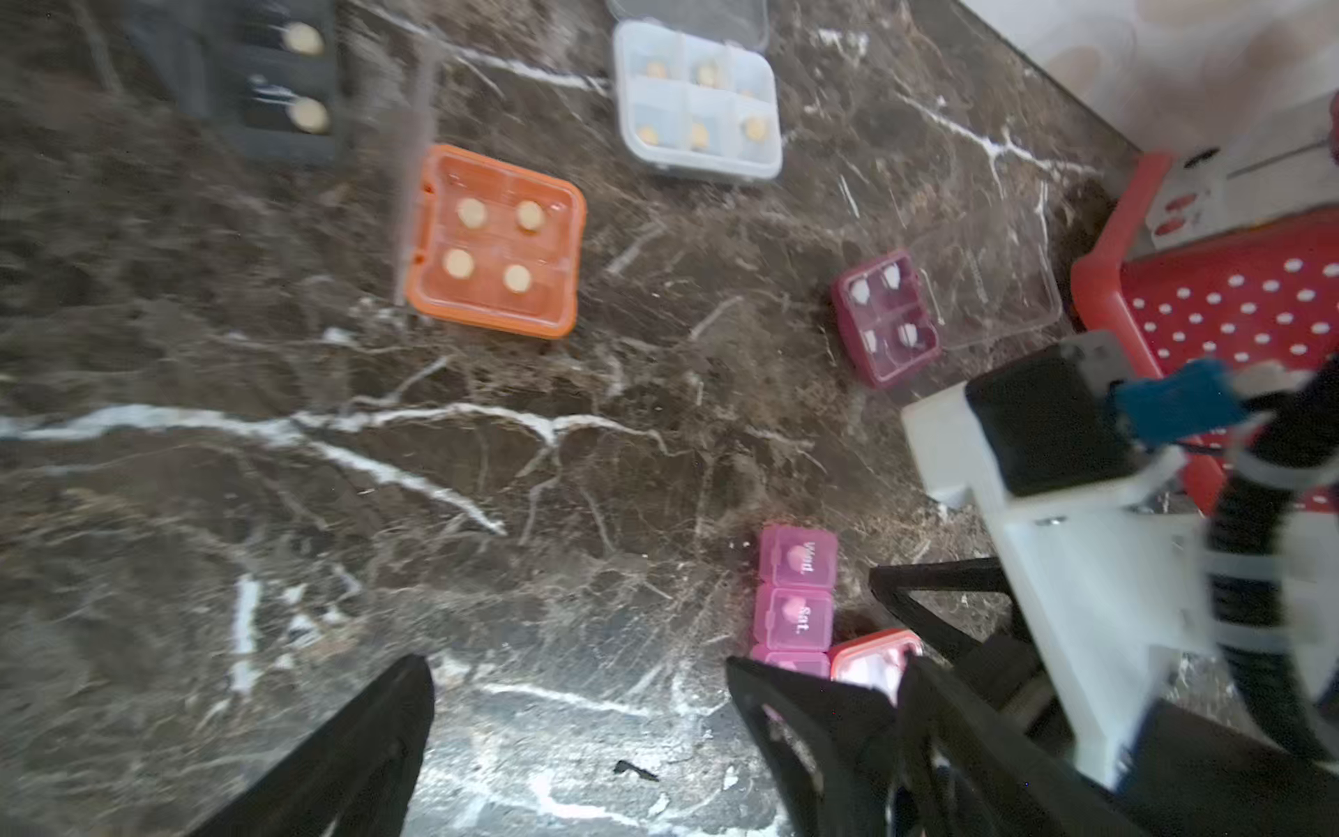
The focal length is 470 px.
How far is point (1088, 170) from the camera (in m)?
0.417
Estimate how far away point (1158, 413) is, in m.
0.104
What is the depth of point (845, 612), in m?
0.277
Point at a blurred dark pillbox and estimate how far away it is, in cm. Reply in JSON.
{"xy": [268, 80], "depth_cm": 17.4}
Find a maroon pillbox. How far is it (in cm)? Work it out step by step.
Position in the image: (884, 318)
Edges: (863, 263), (905, 375)
Span in pixels = √((905 - 863)² + (375 - 263)²) = 120 px
True span ≈ 6.9 cm
Distance = focal length × true span / span in pixels = 470 × 6.9 / 120 = 27.0 cm
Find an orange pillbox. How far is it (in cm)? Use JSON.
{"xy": [501, 243], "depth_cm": 20.7}
